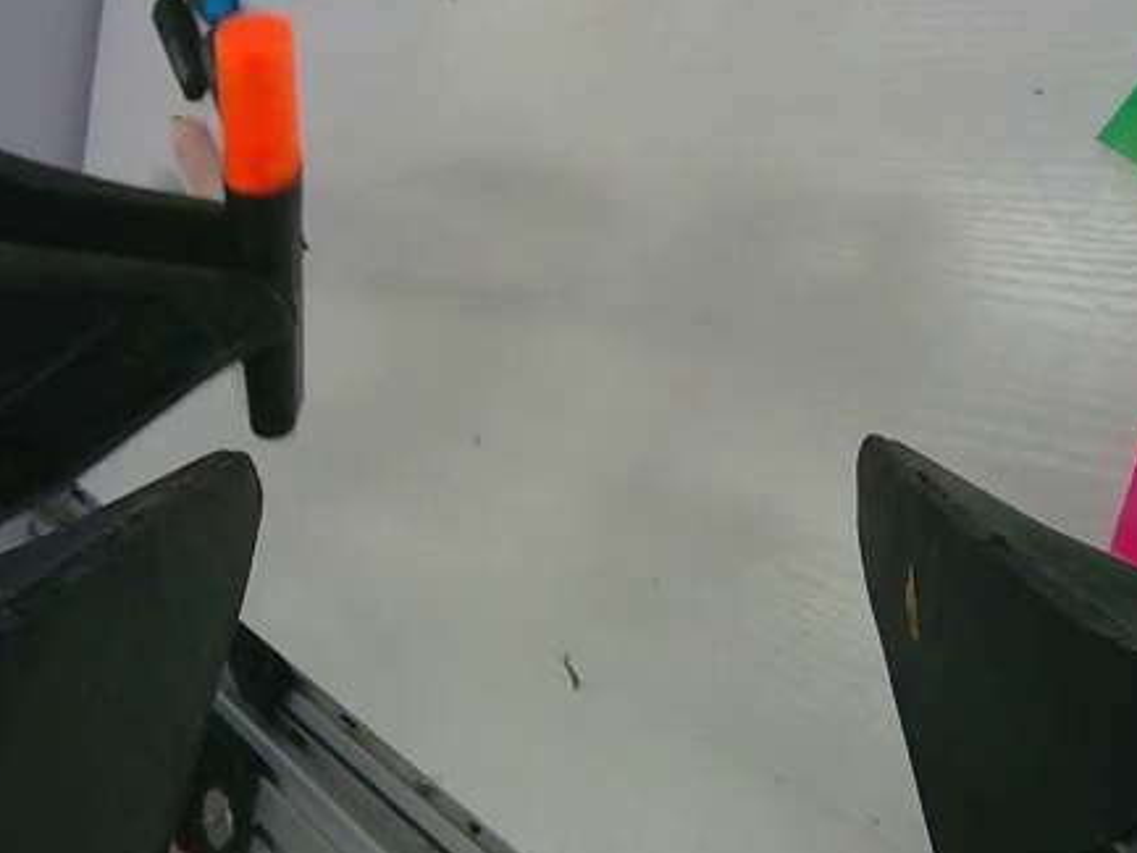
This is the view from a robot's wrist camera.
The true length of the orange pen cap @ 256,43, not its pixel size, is 4 centimetres.
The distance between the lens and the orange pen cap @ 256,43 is 21 centimetres.
